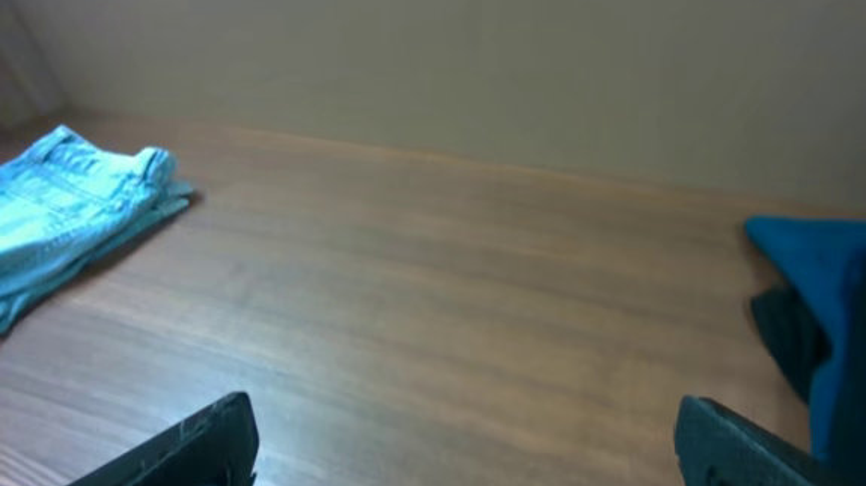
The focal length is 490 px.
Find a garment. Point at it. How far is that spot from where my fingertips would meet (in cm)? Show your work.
Where the fingertips would meet: at (476, 419), depth ≈ 9.5 cm
Garment: at (788, 325), depth ≈ 39.7 cm
Ahead = object depth − fingertip depth = 39.7 − 9.5 = 30.2 cm
Right of the fingertips ≈ 25.5 cm
Down from the fingertips ≈ 3.5 cm
Distance = √(ahead² + right² + down²) = √(30.2² + 25.5² + 3.5²) = 39.7 cm
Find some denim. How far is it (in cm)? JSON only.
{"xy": [85, 196], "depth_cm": 55.6}
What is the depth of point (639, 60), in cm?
52.0
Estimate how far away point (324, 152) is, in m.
0.696
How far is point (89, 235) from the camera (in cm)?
49.2
